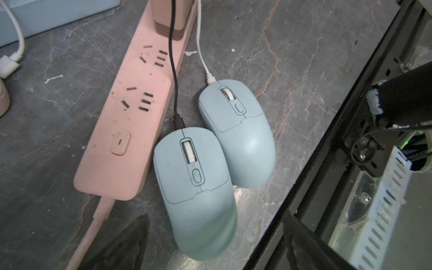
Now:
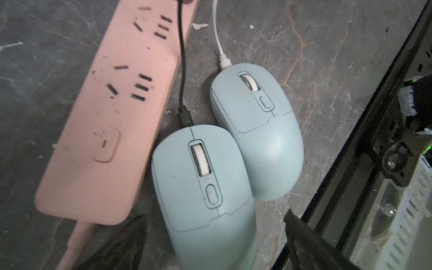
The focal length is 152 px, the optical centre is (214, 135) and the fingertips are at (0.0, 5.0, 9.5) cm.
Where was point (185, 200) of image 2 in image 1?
[176, 179]
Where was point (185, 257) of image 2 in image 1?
[177, 223]
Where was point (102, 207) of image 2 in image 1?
[118, 186]
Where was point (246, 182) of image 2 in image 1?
[225, 168]
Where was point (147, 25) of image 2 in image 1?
[150, 58]
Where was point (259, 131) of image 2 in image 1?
[235, 130]
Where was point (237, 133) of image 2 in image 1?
[218, 132]
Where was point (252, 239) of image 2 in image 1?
[231, 213]
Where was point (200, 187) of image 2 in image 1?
[188, 171]
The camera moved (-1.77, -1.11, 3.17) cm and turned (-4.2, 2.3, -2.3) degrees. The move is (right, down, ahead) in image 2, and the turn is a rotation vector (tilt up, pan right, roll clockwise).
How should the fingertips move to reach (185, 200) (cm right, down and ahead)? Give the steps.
Same point in image 1: (176, 179)
Lens distortion: small
Without the rotation = (176, 179) rotated by (4.2, -2.3, 2.3) degrees = (169, 166)
Parallax in y = 166 - 200 = -34 px
Pixels from centre = 166 - 135 = 31 px
Depth = (focal length * move down - pixels from centre * move ahead) / parallax = (152 * (-1.11) - 31 * 3.17) / (-34) = (-168.72 - 98.27) / (-34) = -266.99 / (-34) = 7.9 cm
Right of the camera: about -1.5 cm
Down from the camera: about 3.1 cm
Offset = (right, down, depth) - fingertips = (-1.5, 3.1, 7.9) - (0.0, 5.0, 9.5) = (-1.5, -1.9, -1.6) cm
Is that point where the fingertips would close? no
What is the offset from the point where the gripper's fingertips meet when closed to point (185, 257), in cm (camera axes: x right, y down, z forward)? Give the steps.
Same point in image 1: (177, 223)
Lens distortion: small
Without the rotation = (177, 223) rotated by (4.2, -2.3, 2.3) degrees = (169, 208)
Parallax in y = 208 - 257 = -49 px
Pixels from centre = 208 - 135 = 73 px
Depth = (focal length * move down - pixels from centre * move ahead) / parallax = (152 * (-1.11) - 73 * 3.17) / (-49) = (-168.72 - 231.41) / (-49) = -400.13 / (-49) = 8.2 cm
Right of the camera: about -1.5 cm
Down from the camera: about 6.1 cm
Offset = (right, down, depth) - fingertips = (-1.5, 6.1, 8.2) - (0.0, 5.0, 9.5) = (-1.5, 1.1, -1.3) cm
Is that point where the fingertips would close? yes
